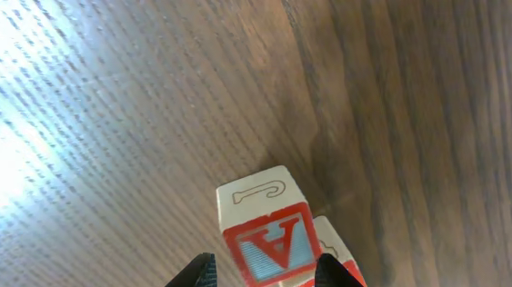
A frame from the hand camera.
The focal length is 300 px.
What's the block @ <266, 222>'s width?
approx. 1.2 inches
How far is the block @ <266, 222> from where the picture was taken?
approx. 3.8 inches
